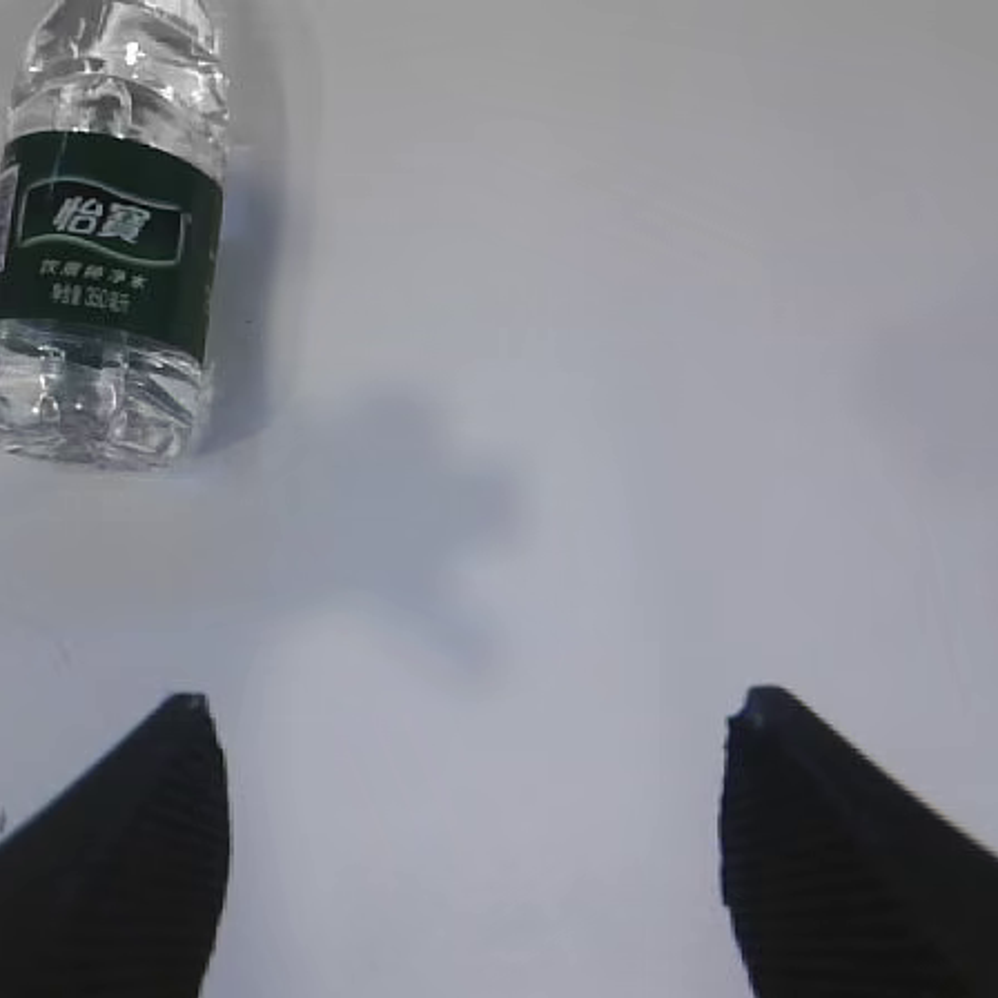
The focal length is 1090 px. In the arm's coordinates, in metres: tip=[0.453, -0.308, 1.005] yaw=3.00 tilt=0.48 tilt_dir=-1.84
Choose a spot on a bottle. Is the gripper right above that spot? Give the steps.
Bottle: at (87, 373)
Going straight down, the gripper lands at: (412, 610)
Error right in the image ≈ -0.087 m
Error up in the image ≈ 0.067 m
Image right, in the arm's axes = (cos(yaw), sin(yaw)) = (cos(3.00), sin(3.00)) = (-0.990, 0.141)
Image up, in the arm's axes = (-sin(yaw), cos(yaw)) = (-0.141, -0.990)
Move = error right × image right + error up × image up = -0.087 × (-0.990, 0.141) + 0.067 × (-0.141, -0.990) = (0.077, -0.079) m
New position = tip + move = (0.453, -0.308) + (0.077, -0.079) = (0.530, -0.387) m
Distance to move = √(0.077² + (-0.079)²) = 0.110 m
Lined up (within 0.02 m)? 0.110 ≥ 0.02, so no
